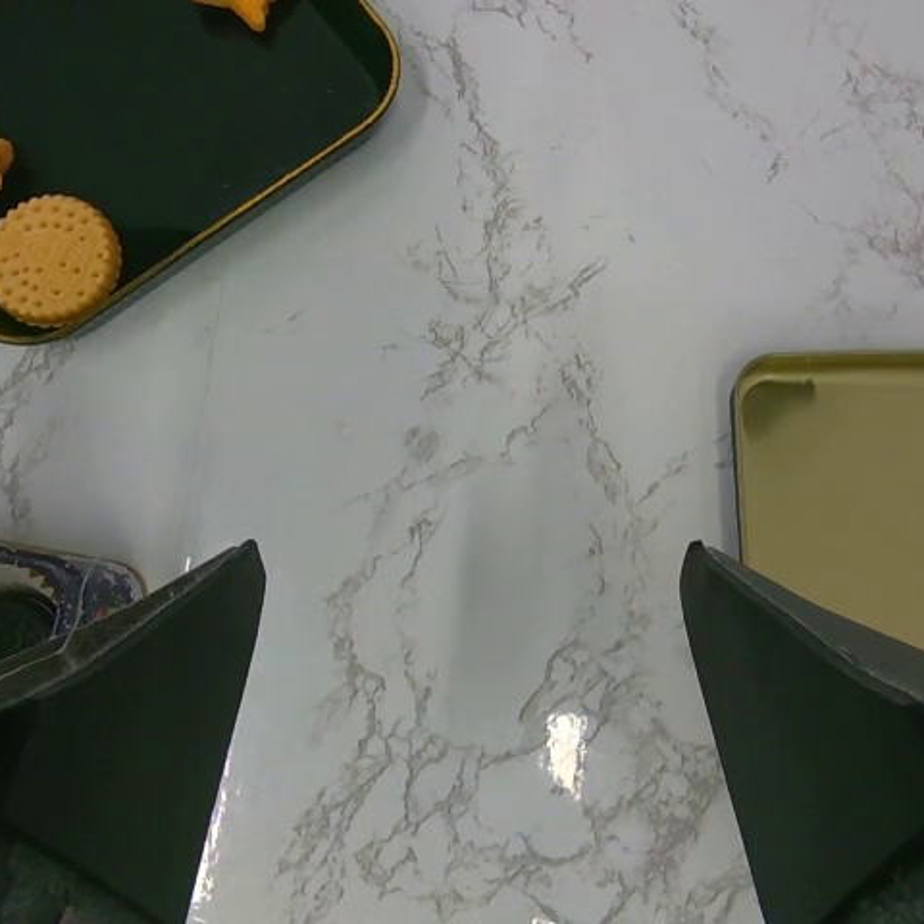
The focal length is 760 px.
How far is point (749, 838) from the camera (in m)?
0.116
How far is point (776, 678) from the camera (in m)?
0.104
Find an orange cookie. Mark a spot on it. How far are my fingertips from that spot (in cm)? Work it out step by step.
Where the fingertips would meet: pixel (467, 568), depth ≈ 14.9 cm
Orange cookie: pixel (51, 251), depth ≈ 26.6 cm
Forward = object depth - fingertip depth = 26.6 - 14.9 = 11.7 cm
Right of the fingertips ≈ -15.1 cm
Down from the fingertips ≈ -9.7 cm
Distance = √(forward² + right² + down²) = √(11.7² + (-15.1)² + (-9.7)²) = 21.4 cm
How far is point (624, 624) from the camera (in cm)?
26.2
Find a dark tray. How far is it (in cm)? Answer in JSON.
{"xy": [162, 114], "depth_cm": 28.9}
